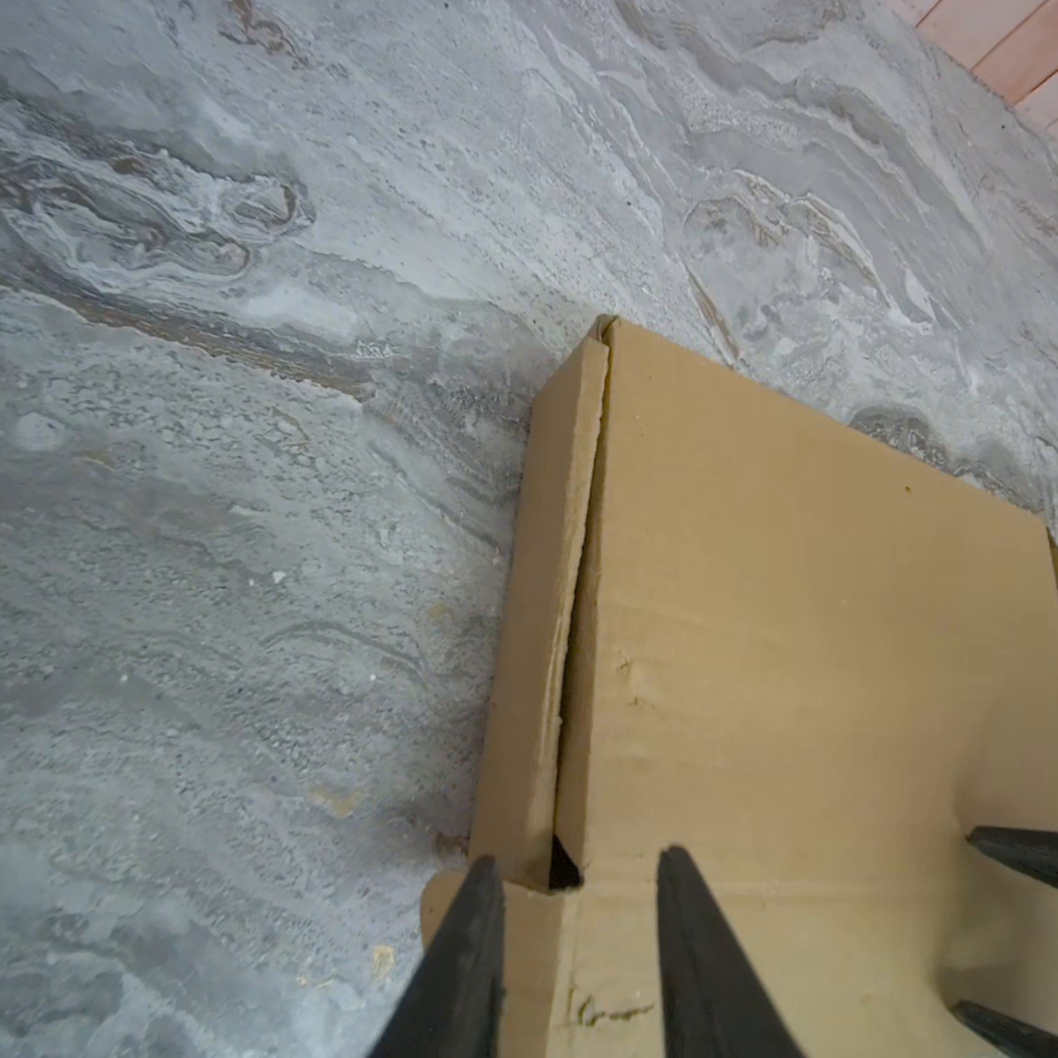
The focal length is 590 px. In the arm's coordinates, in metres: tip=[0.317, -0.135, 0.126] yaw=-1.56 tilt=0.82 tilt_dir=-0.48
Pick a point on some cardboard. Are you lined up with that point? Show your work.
Cardboard: pixel (782, 692)
Spot straight below the gripper: (411, 793)
Offset right in the picture ~ 0.103 m
Offset up in the picture ~ 0.029 m
Picture right, in the arm's axes = (cos(yaw), sin(yaw)) = (cos(-1.56), sin(-1.56)) = (0.011, -1.000)
Picture up, in the arm's axes = (-sin(yaw), cos(yaw)) = (1.000, 0.011)
Move = offset right * picture right + offset up * picture up = 0.103 * (0.011, -1.000) + 0.029 * (1.000, 0.011) = (0.030, -0.103) m
Goal = tip + move = (0.317, -0.135) + (0.030, -0.103) = (0.347, -0.238) m
Length of the move = sqrt(0.030**2 + (-0.103)**2) = 0.107 m
Lined up (within 0.02 m)? 0.107 >= 0.02, so no
